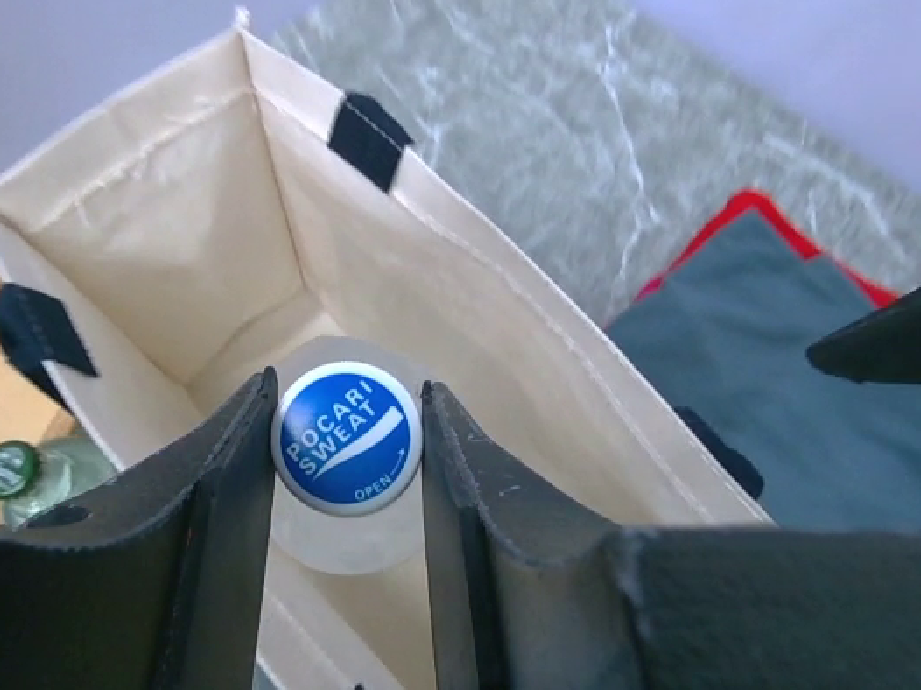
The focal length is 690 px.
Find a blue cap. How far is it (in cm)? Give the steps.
Location: (345, 431)
Edge pixels: (346, 361), (346, 515)
Span in pixels = 515 - 361 = 154 px
True span ≈ 2.9 cm
Distance from the camera = focal length · true span / span in pixels = 690 · 2.9 / 154 = 13.0 cm
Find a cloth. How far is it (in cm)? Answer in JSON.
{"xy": [848, 456], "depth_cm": 42.5}
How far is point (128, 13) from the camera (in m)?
0.543
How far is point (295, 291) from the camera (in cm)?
51.7
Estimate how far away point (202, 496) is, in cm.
8.5
